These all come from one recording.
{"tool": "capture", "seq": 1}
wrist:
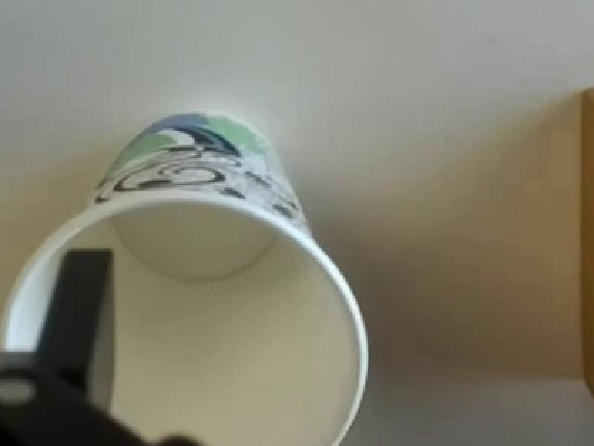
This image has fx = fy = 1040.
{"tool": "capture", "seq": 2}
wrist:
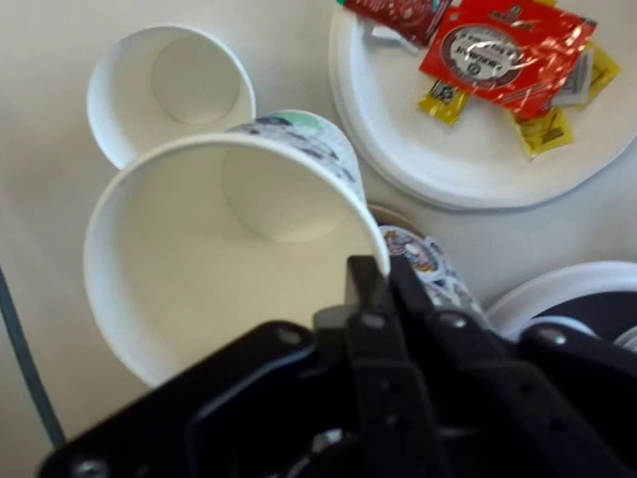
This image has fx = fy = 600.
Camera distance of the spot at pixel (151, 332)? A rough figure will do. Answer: 20cm.
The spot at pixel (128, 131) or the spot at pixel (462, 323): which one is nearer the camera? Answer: The spot at pixel (462, 323).
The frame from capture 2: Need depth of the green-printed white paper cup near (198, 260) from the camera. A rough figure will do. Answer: 24cm.
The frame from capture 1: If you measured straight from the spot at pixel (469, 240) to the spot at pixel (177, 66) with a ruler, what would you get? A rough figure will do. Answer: 12cm.
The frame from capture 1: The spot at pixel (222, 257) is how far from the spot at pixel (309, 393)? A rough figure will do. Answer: 8cm.
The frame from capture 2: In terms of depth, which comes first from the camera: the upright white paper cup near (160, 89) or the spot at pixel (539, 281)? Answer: The upright white paper cup near (160, 89).
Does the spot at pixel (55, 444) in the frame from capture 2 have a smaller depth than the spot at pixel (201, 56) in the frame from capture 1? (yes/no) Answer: No.
